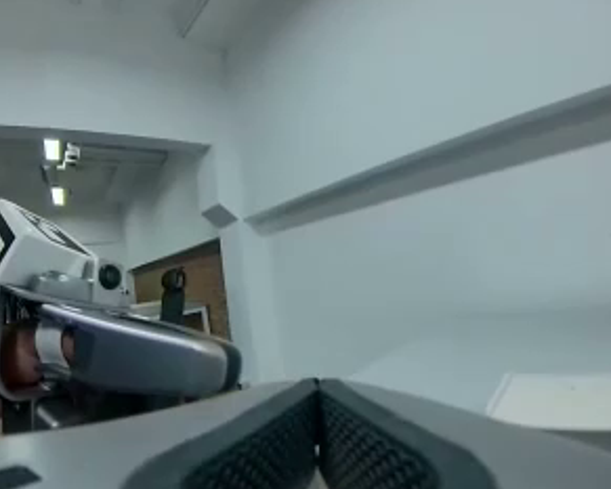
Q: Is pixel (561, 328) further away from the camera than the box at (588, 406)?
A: Yep
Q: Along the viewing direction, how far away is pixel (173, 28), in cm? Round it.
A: 219 cm from the camera.
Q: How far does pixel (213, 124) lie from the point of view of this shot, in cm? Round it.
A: I'd say 238 cm.
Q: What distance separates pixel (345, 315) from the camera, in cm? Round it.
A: It's about 184 cm away.
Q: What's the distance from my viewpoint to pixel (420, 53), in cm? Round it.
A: I'd say 118 cm.
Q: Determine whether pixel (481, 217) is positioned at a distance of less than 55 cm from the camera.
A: Nope
